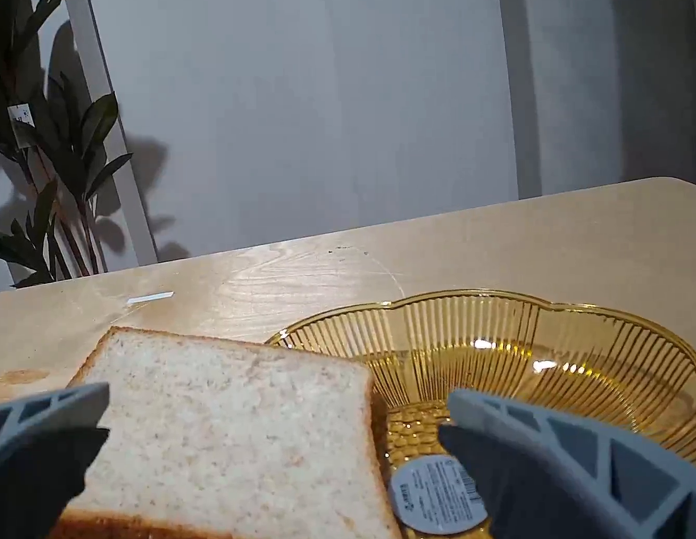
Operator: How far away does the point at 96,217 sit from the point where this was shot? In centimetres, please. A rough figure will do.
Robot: 162 cm
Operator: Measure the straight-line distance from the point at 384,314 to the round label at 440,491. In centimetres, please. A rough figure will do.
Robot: 10 cm
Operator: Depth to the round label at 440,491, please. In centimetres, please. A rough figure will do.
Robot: 19 cm
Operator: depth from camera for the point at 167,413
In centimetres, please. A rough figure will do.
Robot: 19 cm
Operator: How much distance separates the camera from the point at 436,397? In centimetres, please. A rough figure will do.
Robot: 25 cm
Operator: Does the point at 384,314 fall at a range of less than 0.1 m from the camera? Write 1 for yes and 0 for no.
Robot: 0
